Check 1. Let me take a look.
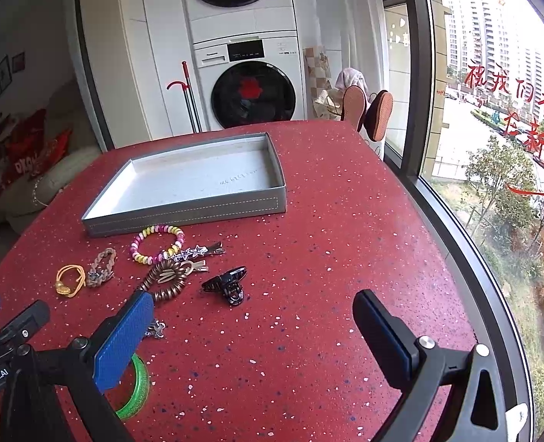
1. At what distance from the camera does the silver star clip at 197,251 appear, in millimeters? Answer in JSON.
{"estimate_mm": 238}
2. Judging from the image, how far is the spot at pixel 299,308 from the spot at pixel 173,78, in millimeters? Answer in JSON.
{"estimate_mm": 1490}
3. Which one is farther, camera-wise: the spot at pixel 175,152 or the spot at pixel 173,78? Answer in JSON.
{"estimate": "spot at pixel 173,78"}
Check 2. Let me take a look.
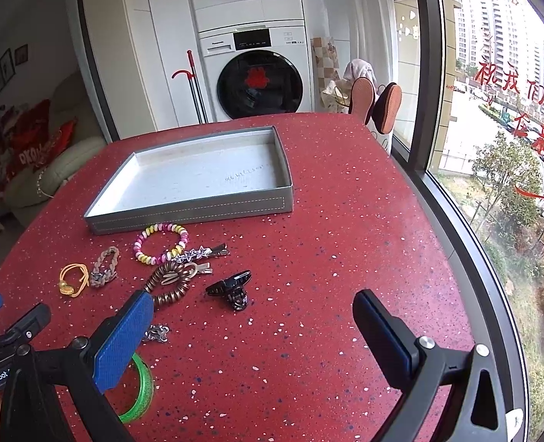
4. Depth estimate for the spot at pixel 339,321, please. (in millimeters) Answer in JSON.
{"estimate_mm": 177}
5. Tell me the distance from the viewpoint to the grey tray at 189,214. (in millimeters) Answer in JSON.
{"estimate_mm": 273}
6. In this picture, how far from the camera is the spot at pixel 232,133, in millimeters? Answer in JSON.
{"estimate_mm": 417}
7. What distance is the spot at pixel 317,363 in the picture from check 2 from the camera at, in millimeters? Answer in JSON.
{"estimate_mm": 153}
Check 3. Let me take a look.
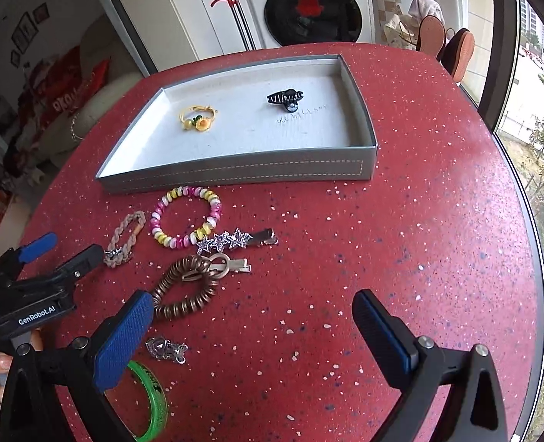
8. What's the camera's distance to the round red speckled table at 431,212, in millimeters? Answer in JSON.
{"estimate_mm": 157}
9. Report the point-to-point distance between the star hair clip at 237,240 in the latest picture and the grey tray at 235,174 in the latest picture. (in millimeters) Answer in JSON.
{"estimate_mm": 61}
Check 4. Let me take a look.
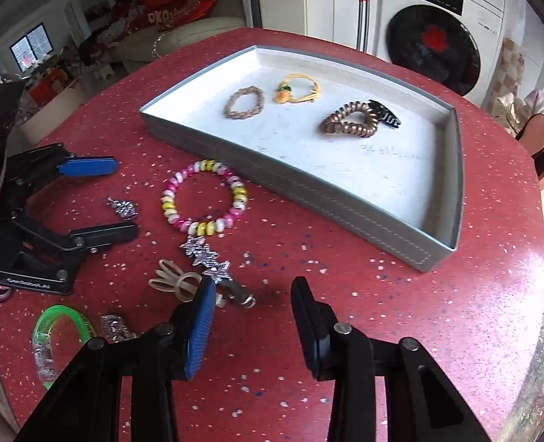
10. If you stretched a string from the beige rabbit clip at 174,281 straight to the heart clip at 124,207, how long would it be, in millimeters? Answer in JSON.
{"estimate_mm": 85}
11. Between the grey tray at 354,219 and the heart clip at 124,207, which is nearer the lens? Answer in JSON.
{"estimate": "grey tray"}
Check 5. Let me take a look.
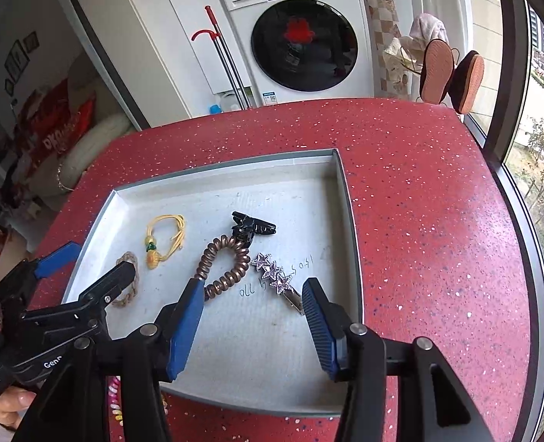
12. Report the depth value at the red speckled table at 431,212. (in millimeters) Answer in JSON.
{"estimate_mm": 186}
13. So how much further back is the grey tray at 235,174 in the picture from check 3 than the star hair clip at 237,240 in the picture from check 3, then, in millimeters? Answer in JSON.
{"estimate_mm": 29}
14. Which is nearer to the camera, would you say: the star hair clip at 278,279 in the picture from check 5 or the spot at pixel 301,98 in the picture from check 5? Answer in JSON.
{"estimate": "star hair clip at 278,279 in the picture from check 5"}
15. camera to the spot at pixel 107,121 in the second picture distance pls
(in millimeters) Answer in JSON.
{"estimate_mm": 1031}
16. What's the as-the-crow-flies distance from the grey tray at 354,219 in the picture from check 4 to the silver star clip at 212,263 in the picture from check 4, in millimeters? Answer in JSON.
{"estimate_mm": 94}
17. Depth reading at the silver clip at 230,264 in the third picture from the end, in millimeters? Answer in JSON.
{"estimate_mm": 160}
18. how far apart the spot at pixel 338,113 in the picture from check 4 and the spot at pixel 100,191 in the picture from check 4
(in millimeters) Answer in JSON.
{"estimate_mm": 245}
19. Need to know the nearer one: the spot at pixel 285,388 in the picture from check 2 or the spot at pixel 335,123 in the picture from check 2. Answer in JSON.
{"estimate": "spot at pixel 285,388 in the picture from check 2"}
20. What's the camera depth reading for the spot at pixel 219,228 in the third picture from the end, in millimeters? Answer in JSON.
{"estimate_mm": 188}
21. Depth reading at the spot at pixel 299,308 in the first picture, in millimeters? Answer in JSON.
{"estimate_mm": 188}
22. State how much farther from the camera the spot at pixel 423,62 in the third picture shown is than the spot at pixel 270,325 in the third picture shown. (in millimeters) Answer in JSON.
{"estimate_mm": 155}
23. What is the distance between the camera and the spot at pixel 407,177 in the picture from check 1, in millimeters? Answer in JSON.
{"estimate_mm": 1037}
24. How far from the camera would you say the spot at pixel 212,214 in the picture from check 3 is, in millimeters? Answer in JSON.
{"estimate_mm": 188}
